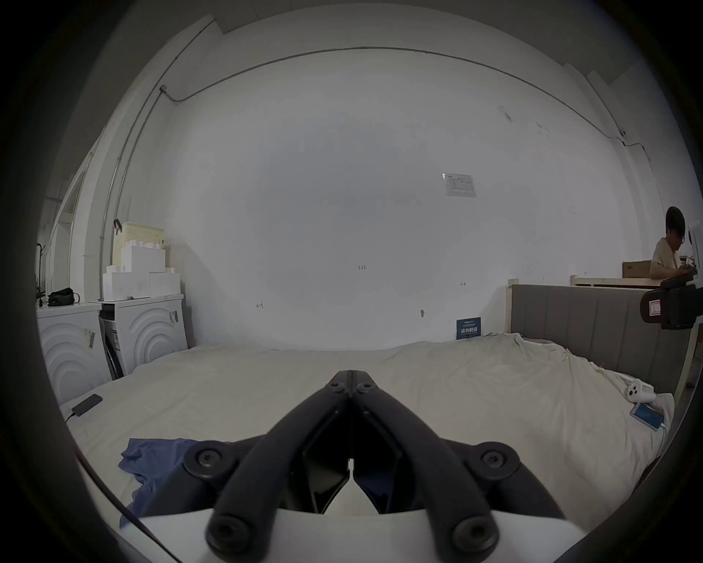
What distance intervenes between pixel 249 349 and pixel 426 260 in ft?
3.778

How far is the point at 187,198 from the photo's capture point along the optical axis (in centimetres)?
122.8

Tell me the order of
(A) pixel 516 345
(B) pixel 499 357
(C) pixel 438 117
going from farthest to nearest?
(C) pixel 438 117 → (A) pixel 516 345 → (B) pixel 499 357

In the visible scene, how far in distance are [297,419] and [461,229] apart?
1329 millimetres

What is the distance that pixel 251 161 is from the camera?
119.5 cm

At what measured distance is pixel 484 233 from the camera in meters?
1.128

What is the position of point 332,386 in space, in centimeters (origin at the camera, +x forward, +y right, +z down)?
(9.0, -0.9, 4.9)

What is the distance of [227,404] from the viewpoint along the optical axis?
51.2 centimetres

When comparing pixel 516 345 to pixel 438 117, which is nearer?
pixel 516 345

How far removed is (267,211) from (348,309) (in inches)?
31.09

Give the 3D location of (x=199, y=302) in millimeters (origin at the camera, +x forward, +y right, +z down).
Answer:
(1225, -1092, 146)

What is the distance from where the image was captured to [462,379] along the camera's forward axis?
0.632 metres

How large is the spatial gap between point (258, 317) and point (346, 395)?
4.160 ft

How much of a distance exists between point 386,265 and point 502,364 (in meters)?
0.778

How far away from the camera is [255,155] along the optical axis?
1192 mm

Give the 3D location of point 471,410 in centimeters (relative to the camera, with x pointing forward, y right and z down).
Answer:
(44.8, 33.4, 36.1)

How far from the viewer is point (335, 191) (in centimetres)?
117.1

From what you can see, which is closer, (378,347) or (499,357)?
(499,357)

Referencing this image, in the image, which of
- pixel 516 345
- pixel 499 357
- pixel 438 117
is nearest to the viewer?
pixel 499 357

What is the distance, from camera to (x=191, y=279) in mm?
1228

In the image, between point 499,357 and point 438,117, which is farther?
point 438,117

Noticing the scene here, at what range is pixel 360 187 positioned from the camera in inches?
45.79

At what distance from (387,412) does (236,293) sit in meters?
1.370
